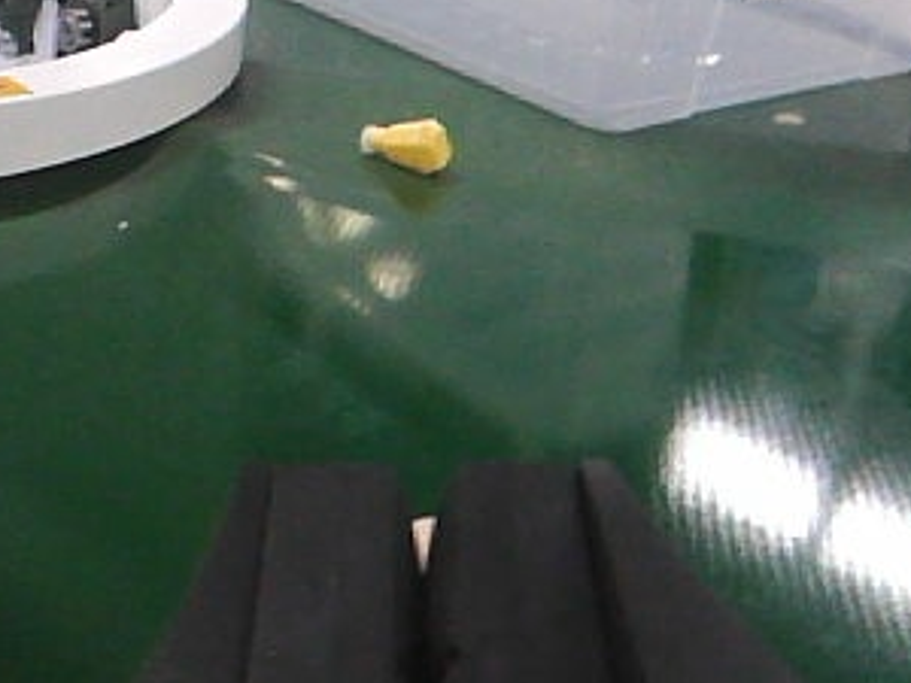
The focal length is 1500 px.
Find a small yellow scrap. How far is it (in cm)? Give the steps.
Pixel: (417, 147)
Edge pixels: (362, 147), (450, 147)
Size in the image = 450 - 362 = 88 px
Actual size ≈ 4.4 cm
Distance from the camera = focal length · actual size / size in the image = 1500 · 4.4 / 88 = 75.0 cm
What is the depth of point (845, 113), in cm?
88.5
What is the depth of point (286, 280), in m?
0.585
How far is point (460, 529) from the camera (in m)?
0.107
